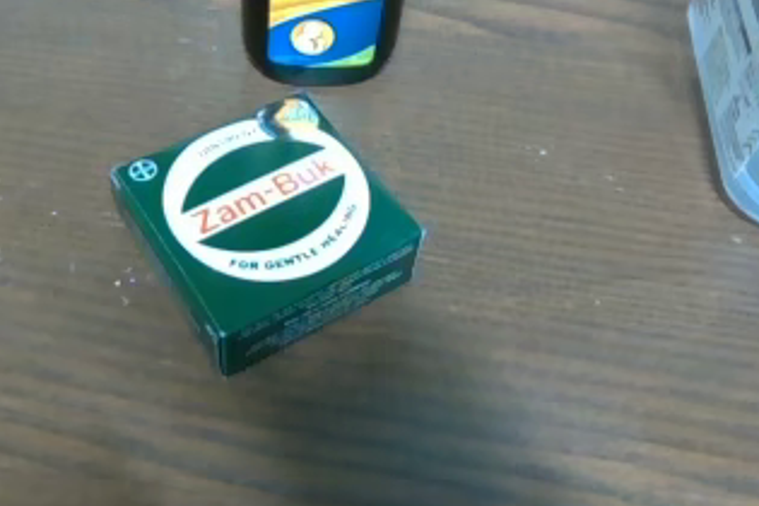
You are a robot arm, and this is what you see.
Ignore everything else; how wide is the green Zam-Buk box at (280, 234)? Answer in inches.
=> 2.5 inches
